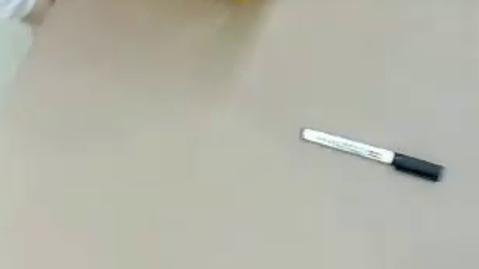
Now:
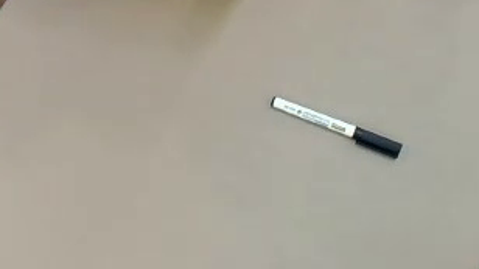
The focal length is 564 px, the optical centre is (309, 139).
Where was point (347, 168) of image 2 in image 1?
[386, 197]
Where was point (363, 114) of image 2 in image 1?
[400, 136]
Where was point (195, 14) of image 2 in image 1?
[217, 47]
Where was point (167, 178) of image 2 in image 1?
[201, 220]
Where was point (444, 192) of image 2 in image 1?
out of view
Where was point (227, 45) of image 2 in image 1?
[253, 77]
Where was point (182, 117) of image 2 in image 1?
[212, 156]
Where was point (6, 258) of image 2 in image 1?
out of view
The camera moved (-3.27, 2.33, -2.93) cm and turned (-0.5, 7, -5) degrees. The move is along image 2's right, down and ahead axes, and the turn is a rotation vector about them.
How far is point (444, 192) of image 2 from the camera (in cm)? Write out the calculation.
In image 1: out of view, so can't triangulate
Depth ~ 55.4 cm
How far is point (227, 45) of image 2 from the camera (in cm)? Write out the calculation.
In image 1: (253, 77)
Lens distortion: small
Without the rotation = (253, 77) rotated by (0.5, -7, 5) degrees = (188, 63)
Disparity in x = 188 - 227 = -39 px
Pixels from centre = 188 - 309 = -121 px
Depth = (focal length * move right - pixels from centre * move ahead) / disparity = (564 * (-3.27) - (-121) * (-2.93)) / (-39) = (-1844.28 - 354.53) / (-39) = -2198.81 / (-39) = 56.4 cm
